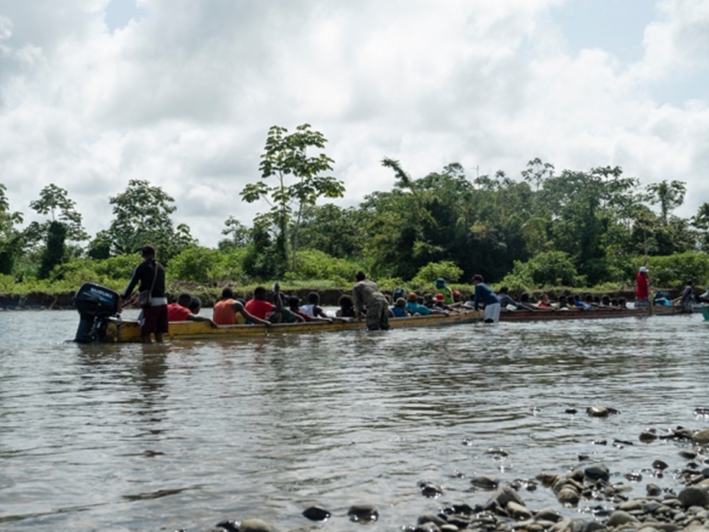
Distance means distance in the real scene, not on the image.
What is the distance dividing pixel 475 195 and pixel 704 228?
75.8 feet

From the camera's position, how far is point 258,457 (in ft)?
19.6

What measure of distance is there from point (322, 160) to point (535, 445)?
4513 centimetres

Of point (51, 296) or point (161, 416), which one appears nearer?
point (161, 416)

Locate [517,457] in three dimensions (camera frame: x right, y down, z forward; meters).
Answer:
(1.18, 1.38, 5.97)

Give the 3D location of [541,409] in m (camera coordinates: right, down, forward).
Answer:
(1.80, 1.39, 7.96)

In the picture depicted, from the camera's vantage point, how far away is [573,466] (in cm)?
563

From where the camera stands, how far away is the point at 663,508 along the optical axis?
447 centimetres

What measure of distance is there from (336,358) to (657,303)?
24328 millimetres

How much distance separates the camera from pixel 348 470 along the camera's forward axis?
561 cm

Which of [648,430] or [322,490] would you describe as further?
[648,430]

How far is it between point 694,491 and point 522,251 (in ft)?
160

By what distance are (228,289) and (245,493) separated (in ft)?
45.7

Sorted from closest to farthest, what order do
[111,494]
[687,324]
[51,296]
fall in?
1. [111,494]
2. [687,324]
3. [51,296]

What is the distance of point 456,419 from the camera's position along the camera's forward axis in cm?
746

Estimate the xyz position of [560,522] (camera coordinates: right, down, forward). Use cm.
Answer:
(106, 132, 424)

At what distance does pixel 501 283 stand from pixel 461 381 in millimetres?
40332

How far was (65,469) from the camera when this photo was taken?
566 centimetres

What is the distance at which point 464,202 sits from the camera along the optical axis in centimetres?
5343

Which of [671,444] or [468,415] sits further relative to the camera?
[468,415]

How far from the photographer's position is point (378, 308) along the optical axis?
20.5 meters

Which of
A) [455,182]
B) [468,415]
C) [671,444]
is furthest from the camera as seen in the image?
[455,182]

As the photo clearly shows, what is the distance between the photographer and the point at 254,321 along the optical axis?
717 inches
